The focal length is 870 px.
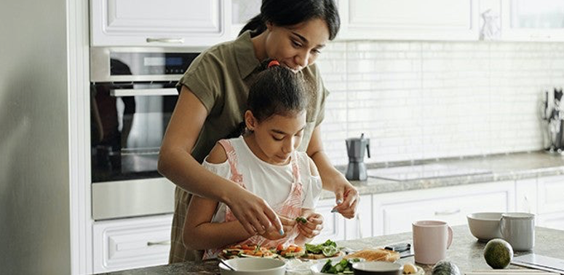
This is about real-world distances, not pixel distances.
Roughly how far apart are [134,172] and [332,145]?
128cm

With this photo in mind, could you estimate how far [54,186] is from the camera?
350 cm

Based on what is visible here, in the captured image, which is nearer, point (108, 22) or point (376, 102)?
point (108, 22)

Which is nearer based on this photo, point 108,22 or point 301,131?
point 301,131

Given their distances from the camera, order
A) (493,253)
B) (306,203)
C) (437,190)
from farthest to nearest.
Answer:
(437,190) → (306,203) → (493,253)

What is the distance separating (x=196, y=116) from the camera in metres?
2.38

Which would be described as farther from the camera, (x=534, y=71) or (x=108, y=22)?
(x=534, y=71)

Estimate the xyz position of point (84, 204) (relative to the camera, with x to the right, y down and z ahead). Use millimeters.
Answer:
(-821, 279, 3610)

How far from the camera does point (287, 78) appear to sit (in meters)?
2.34

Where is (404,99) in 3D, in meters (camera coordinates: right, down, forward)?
(0.69, -0.22, 4.94)

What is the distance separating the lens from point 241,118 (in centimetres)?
252

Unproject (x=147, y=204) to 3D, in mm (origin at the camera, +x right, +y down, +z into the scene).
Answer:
(-580, 290, 3749)

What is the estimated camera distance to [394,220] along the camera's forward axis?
412cm

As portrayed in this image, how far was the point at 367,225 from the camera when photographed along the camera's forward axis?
4.03m

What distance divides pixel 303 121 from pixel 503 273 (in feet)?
2.28

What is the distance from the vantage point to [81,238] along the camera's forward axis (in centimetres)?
360

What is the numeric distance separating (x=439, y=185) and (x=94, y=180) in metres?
1.66

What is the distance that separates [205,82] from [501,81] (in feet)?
11.0

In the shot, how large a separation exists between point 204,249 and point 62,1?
1.56 m

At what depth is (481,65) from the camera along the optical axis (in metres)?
5.25

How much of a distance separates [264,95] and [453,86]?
9.84 ft

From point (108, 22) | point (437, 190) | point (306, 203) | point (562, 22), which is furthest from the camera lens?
point (562, 22)

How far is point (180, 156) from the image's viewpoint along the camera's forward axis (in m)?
2.31
